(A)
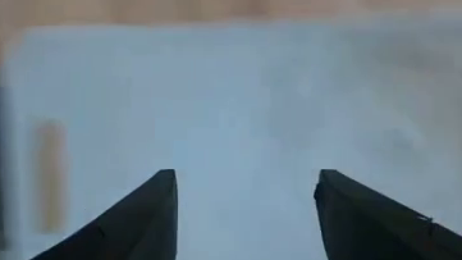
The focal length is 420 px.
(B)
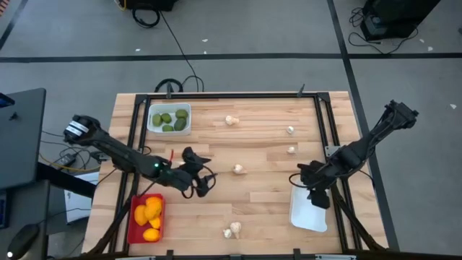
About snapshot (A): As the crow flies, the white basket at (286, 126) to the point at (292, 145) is 1.0 cm.
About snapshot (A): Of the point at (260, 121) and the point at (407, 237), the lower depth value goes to the point at (407, 237).
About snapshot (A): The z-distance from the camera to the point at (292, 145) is 21.6 cm.
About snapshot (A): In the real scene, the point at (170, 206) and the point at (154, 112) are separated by 15.7 cm, point to point.
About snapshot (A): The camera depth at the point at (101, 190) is 26.6 cm.
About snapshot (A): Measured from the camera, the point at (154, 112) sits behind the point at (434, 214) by 4.3 cm.
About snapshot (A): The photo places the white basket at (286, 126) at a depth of 21.6 cm.
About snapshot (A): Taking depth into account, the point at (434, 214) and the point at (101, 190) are 19.0 cm apart.
